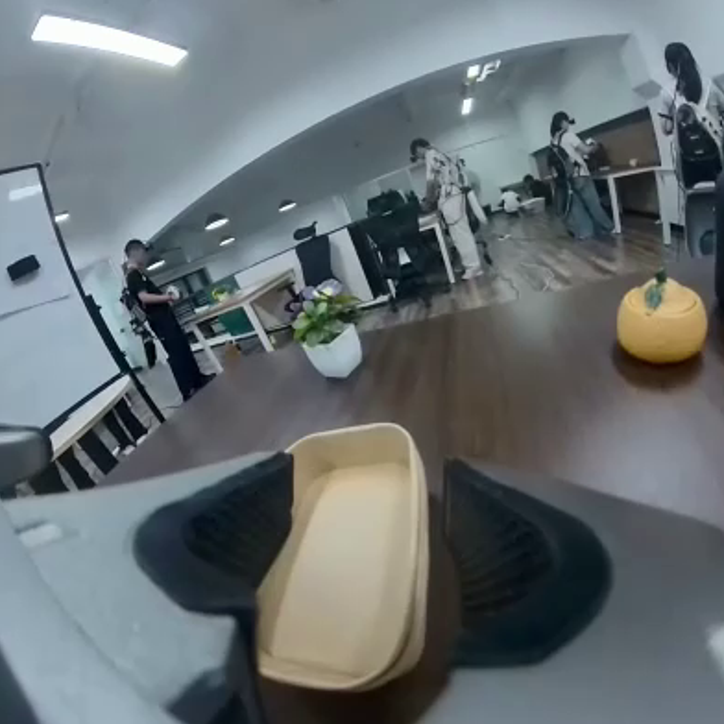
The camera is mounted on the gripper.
Quick check: width of the small potted plant?
Roughly 9.4 cm
Length of the small potted plant?
Roughly 14.2 cm
